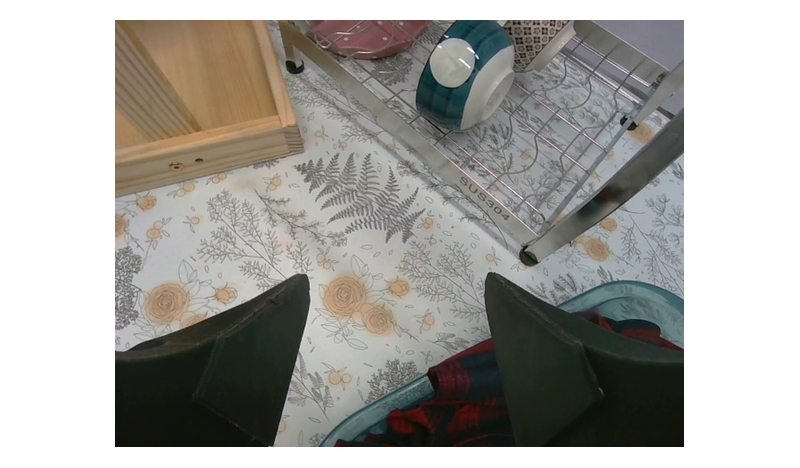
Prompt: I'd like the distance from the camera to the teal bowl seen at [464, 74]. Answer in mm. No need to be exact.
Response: The teal bowl seen at [464, 74] sits about 318 millimetres away.

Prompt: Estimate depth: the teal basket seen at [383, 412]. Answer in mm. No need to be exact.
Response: That's 242 millimetres.

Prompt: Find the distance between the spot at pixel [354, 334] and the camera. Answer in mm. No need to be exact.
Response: Estimated at 342 millimetres.

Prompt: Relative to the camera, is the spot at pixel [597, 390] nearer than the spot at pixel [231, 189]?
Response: yes

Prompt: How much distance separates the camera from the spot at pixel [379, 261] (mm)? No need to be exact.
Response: Around 371 millimetres.

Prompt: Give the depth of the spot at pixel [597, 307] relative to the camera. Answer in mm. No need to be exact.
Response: 289 millimetres from the camera.

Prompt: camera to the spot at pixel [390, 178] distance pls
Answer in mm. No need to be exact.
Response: Maybe 409 millimetres.

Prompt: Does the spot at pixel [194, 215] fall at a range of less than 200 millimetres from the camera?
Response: no

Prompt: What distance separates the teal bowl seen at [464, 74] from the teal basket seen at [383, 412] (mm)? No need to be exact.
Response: Close to 289 millimetres.

